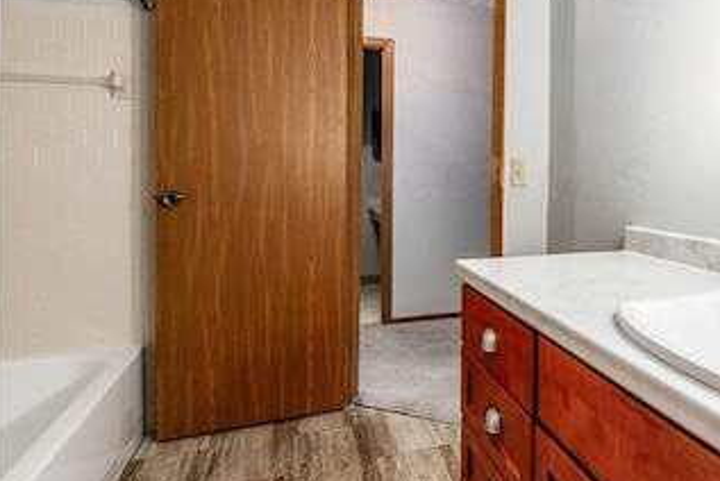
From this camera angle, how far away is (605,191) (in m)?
1.64

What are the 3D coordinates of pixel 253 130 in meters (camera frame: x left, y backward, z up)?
(0.39, -2.44, 0.46)

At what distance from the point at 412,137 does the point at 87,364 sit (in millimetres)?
2216

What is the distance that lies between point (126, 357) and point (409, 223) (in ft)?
6.29

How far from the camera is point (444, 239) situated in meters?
3.94

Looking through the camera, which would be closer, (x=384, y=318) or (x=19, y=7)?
(x=19, y=7)

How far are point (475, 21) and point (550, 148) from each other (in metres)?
2.15

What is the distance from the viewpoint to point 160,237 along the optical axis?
246 centimetres

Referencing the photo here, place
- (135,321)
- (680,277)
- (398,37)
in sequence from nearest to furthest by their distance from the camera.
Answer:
(680,277) → (135,321) → (398,37)

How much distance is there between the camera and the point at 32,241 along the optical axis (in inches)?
101

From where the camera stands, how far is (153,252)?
2.61 meters

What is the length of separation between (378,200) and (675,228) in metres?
3.83

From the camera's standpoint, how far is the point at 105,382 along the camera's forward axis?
2.24m

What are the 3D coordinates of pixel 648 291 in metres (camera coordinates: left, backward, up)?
(-0.55, -1.00, -0.10)

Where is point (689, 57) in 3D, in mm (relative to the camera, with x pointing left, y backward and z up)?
(-816, -1217, 454)

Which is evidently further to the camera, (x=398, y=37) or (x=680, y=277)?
(x=398, y=37)

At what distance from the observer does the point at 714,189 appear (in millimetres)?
1158

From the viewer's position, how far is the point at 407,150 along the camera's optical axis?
385cm

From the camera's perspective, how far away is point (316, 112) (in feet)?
8.14

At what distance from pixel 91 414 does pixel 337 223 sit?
1048 millimetres

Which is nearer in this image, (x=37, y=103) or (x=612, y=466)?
(x=612, y=466)

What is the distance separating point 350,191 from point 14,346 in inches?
53.6

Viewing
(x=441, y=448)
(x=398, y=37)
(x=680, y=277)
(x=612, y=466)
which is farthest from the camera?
(x=398, y=37)
